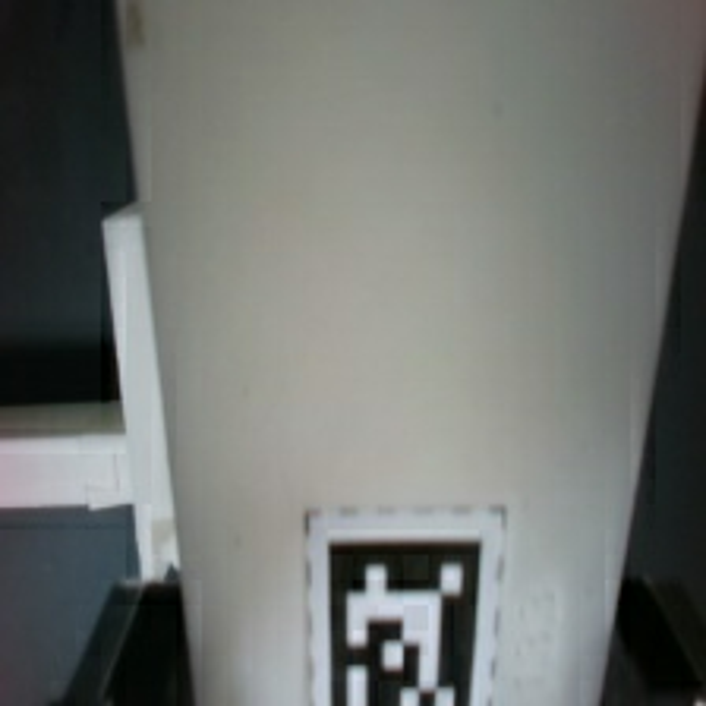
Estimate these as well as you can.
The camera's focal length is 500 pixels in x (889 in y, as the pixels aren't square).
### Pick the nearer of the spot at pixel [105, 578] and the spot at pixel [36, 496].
The spot at pixel [36, 496]

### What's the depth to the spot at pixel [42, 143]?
Around 25 cm

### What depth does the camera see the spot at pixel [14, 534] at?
Around 28 cm

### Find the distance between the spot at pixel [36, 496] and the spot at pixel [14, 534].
Around 6 cm

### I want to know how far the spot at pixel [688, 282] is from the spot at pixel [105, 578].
Around 33 cm

